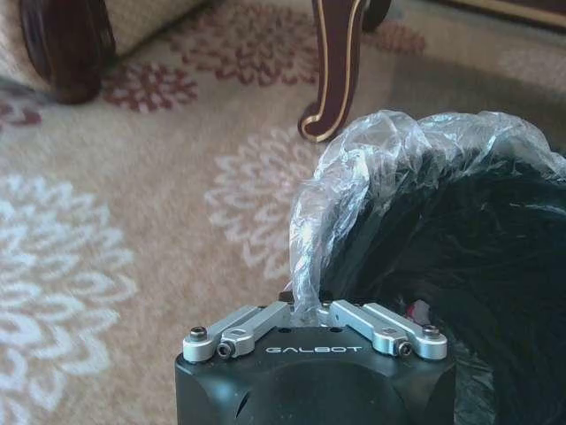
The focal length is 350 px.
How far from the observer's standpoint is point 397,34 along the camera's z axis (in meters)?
1.209

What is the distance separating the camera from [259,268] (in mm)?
524

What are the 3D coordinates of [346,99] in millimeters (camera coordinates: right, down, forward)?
(118, -224, 666)

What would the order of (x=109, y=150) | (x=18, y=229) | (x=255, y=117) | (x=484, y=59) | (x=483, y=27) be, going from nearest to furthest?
(x=18, y=229) → (x=109, y=150) → (x=255, y=117) → (x=484, y=59) → (x=483, y=27)

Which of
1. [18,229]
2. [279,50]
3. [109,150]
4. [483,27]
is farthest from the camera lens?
[483,27]

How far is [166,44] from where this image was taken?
0.941 metres

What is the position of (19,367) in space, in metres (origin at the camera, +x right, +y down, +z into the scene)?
(-0.306, 0.174, 0.399)

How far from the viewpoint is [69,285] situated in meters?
0.470

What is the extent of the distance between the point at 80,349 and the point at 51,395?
53 mm

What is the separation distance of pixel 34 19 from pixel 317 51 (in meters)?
0.706

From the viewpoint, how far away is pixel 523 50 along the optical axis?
1.265m

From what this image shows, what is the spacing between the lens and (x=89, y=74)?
70.5 centimetres

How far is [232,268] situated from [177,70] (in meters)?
0.593

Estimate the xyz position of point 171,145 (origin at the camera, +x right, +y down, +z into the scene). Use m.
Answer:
(-0.222, -0.139, 0.681)

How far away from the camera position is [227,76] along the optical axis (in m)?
0.878

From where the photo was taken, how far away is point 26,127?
0.660 meters

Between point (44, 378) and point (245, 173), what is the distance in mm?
421

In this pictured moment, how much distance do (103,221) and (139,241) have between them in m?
0.072

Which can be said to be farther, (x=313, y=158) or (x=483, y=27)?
(x=483, y=27)

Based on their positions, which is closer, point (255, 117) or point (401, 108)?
point (255, 117)

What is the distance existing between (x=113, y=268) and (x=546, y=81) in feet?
4.409

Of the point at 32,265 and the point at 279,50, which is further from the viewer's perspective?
the point at 279,50

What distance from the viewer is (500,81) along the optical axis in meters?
1.060
